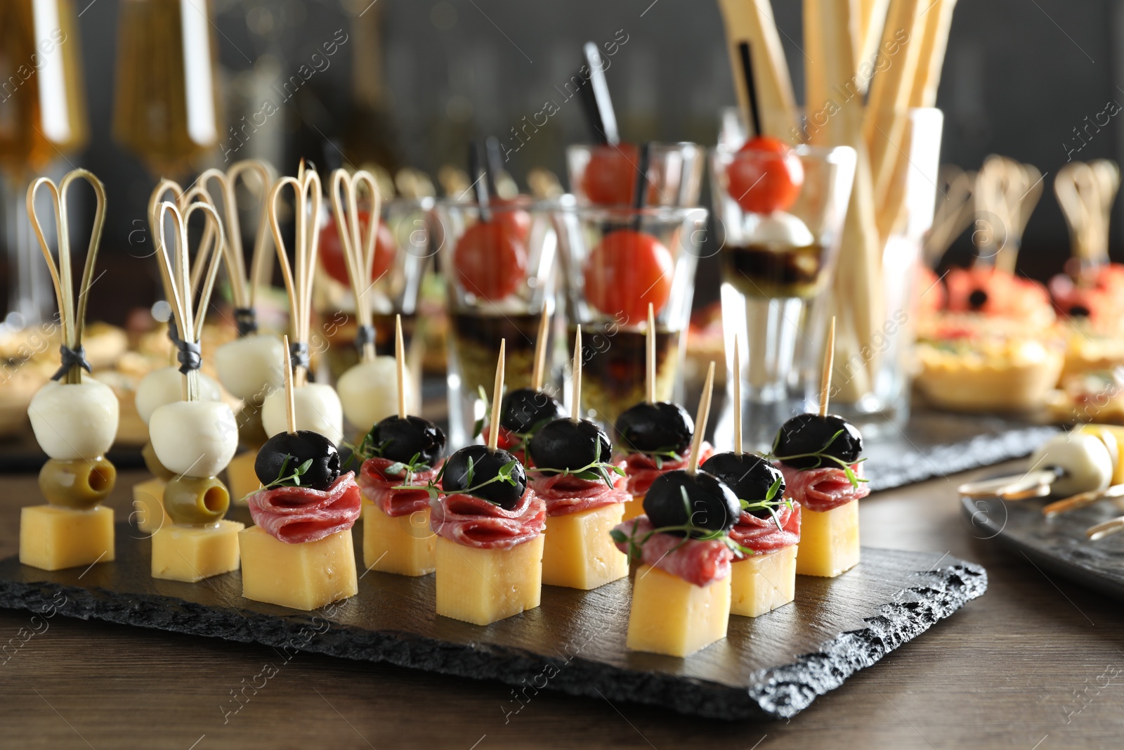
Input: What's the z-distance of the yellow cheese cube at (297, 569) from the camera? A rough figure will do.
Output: About 35 cm.
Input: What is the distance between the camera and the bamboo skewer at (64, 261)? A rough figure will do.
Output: It's 37 cm away.
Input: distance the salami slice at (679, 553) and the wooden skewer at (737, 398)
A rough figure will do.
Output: About 4 cm apart.
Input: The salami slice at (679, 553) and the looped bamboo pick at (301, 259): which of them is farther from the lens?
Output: The looped bamboo pick is further away.
